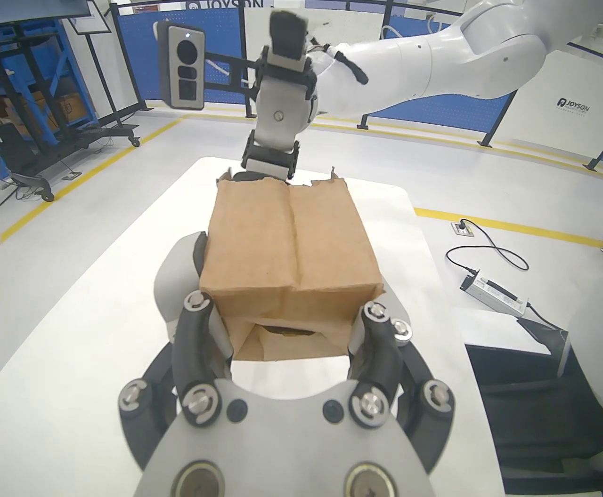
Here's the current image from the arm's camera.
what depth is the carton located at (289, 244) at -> About 0.101 m from the camera.
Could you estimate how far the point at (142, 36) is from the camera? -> The point at (142, 36) sits about 2.387 m away.
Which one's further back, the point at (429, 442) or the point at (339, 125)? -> I'd go with the point at (339, 125).
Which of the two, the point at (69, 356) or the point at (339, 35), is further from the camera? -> The point at (339, 35) is further.
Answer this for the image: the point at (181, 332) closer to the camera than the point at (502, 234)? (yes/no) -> yes
